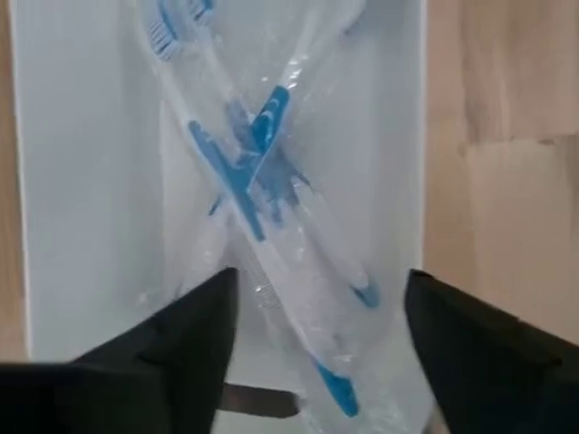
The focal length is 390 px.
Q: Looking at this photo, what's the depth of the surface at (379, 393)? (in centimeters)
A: 18.5 cm
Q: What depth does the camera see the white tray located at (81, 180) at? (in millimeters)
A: 159 mm
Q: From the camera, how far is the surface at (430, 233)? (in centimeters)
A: 18.1 cm
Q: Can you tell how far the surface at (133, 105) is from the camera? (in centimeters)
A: 18.7 cm
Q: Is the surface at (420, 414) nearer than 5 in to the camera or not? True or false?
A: False
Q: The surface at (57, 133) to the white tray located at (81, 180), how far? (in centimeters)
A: 2.1 cm
